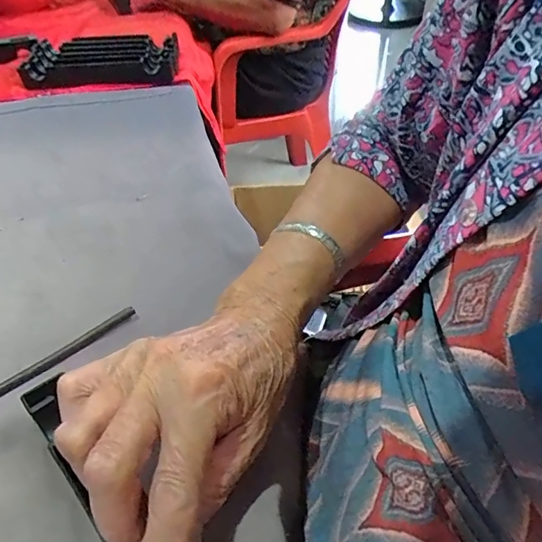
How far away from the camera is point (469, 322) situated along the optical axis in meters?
0.21

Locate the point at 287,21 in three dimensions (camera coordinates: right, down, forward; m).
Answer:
(0.030, -0.443, 0.828)

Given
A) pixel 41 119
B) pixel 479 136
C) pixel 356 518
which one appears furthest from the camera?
pixel 41 119

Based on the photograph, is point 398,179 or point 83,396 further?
point 398,179

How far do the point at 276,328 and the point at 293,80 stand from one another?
2.799ft

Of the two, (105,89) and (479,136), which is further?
(105,89)

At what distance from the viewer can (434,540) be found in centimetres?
20.7

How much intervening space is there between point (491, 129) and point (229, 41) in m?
0.72

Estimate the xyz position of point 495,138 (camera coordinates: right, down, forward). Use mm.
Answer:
(98, -58, 204)

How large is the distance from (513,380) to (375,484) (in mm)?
97

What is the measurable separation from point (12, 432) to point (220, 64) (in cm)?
74.9

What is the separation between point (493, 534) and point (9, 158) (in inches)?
20.06

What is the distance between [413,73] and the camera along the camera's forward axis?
0.29m

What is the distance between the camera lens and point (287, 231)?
0.31 m

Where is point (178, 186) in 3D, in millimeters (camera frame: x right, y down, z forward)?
(-88, -80, 442)

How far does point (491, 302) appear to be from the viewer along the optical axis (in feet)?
0.64

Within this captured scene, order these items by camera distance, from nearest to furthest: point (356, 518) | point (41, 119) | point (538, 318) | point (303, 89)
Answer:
point (538, 318) → point (356, 518) → point (41, 119) → point (303, 89)

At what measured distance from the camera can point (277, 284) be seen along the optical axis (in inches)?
10.55

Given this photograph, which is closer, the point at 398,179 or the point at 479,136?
the point at 479,136

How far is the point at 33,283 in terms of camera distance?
1.137 feet

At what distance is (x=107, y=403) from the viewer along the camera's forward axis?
20.3 centimetres

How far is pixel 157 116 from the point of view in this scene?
1.814ft

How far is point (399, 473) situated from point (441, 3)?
250mm
